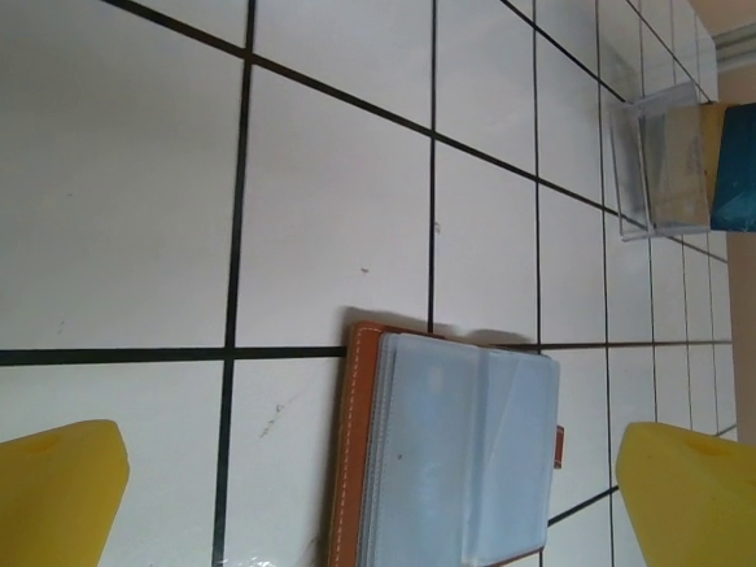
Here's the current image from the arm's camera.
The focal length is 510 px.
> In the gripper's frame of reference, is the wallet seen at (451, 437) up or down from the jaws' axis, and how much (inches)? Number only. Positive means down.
3.6
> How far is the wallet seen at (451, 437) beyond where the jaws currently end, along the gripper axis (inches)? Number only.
3.6
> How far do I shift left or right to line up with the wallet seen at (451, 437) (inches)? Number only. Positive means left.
-1.4
